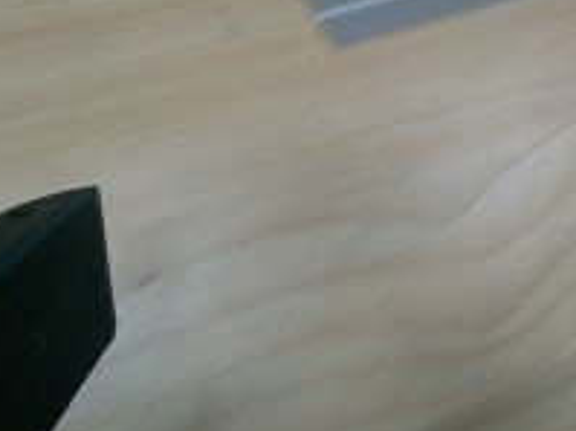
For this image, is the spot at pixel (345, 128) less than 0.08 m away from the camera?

no

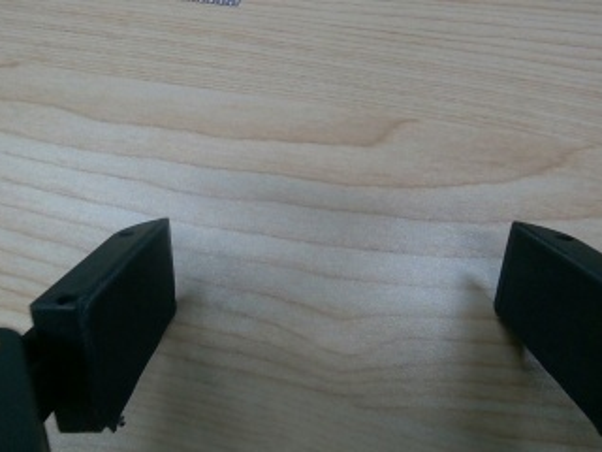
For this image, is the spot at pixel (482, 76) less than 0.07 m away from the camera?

no

